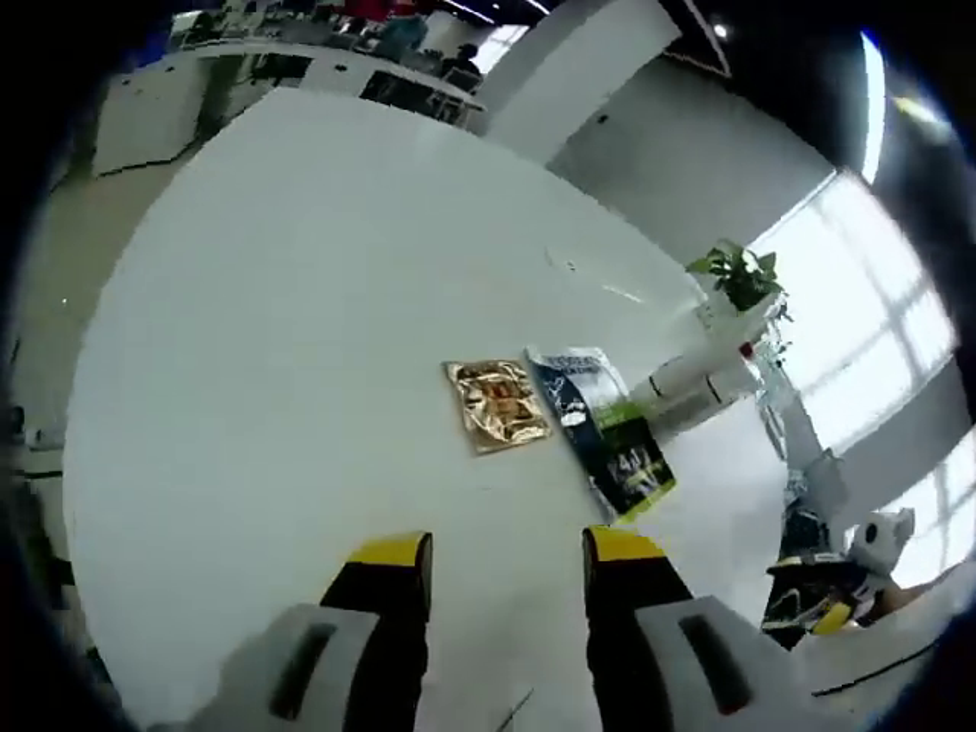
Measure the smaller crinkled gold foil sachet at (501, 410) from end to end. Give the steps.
Real size ≈ 6.3 cm
Opposite edges: (483, 360), (514, 446)
Size in the image = √((514 - 483)² + (446 - 360)²) = 91 px
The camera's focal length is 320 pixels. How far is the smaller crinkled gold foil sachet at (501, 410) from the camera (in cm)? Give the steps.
Depth = focal length · real size / size in the image = 320 · 6.3 / 91 = 22.2 cm
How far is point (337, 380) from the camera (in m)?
0.156
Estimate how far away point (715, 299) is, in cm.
89.9
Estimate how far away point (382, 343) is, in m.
0.184
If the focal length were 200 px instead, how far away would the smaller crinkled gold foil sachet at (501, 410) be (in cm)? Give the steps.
Depth = focal length · real size / size in the image = 200 · 6.3 / 91 = 13.8 cm
